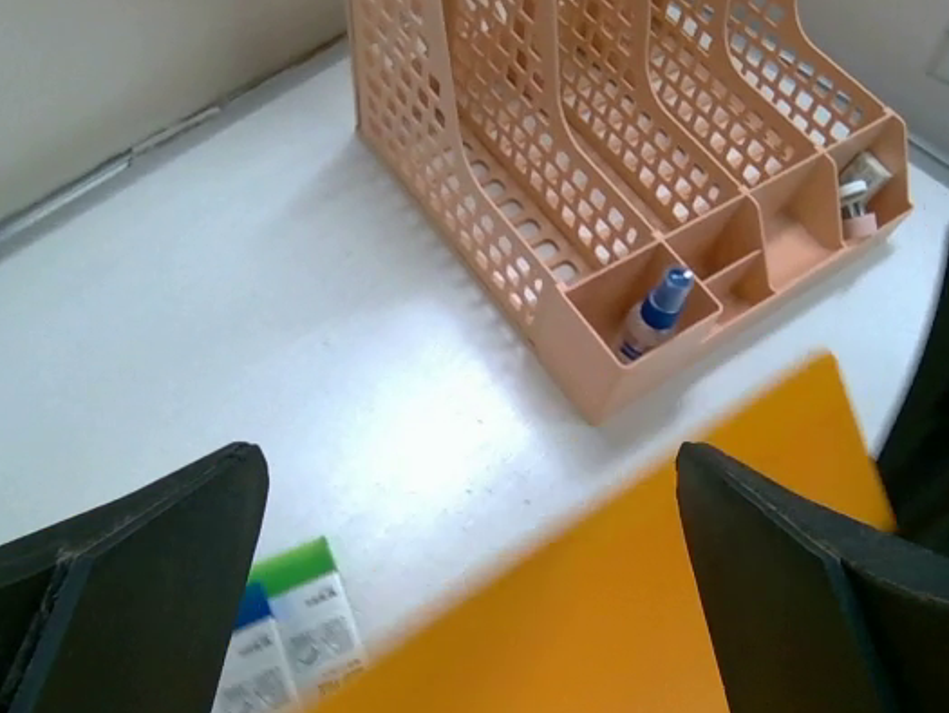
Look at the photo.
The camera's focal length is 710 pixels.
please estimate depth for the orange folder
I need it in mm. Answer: 181 mm
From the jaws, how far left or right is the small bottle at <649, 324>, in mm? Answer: right: 98 mm
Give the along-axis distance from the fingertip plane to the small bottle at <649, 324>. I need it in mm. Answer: 209 mm
